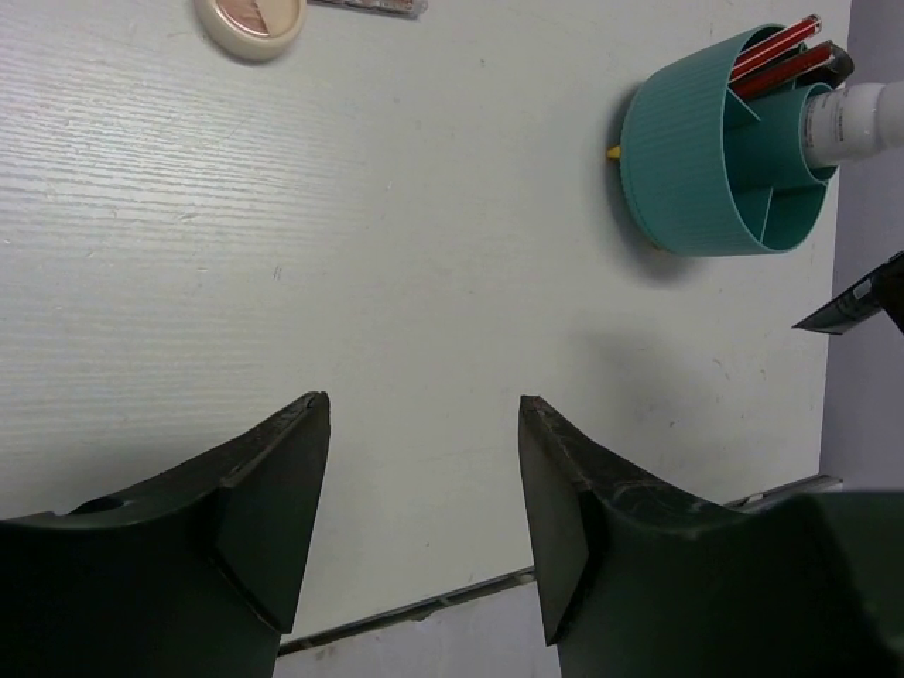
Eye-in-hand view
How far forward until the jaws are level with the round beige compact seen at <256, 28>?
19.5 cm
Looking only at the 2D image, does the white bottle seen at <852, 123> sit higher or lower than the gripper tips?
higher
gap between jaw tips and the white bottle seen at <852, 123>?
32.9 cm
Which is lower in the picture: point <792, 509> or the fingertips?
point <792, 509>
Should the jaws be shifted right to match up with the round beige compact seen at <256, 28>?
no
